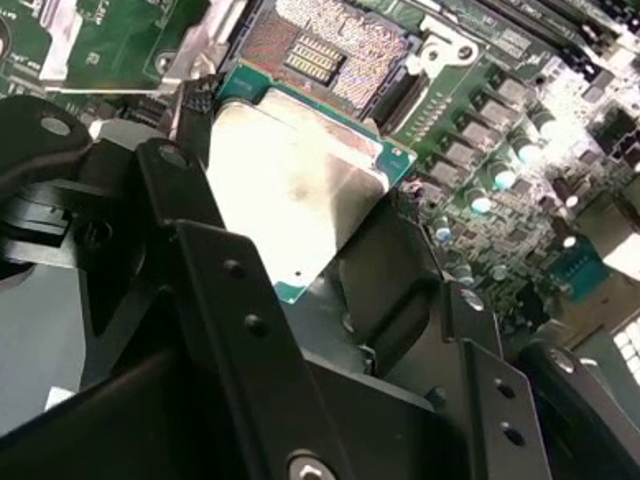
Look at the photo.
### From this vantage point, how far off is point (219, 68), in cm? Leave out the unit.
23.4

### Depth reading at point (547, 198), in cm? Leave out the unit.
28.7

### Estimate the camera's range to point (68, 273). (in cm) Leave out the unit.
22.5

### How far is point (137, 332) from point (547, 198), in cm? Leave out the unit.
22.9

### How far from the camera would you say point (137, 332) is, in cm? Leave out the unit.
9.5

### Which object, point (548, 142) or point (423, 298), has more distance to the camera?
point (548, 142)

